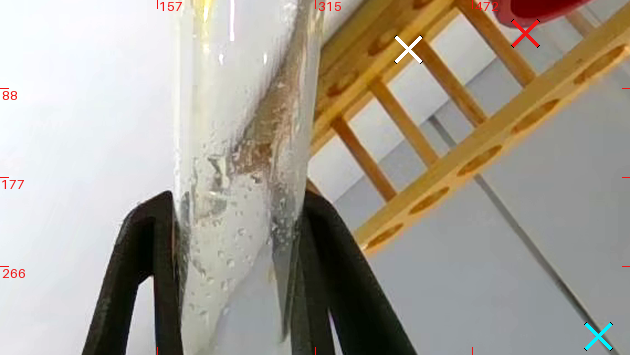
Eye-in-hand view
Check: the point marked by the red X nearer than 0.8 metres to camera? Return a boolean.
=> True
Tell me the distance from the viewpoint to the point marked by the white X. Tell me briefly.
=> Looks like 0.383 metres.
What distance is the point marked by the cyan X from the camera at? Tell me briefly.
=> Maybe 0.518 metres.
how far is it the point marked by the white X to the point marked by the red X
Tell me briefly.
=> Straight line: 0.176 metres.
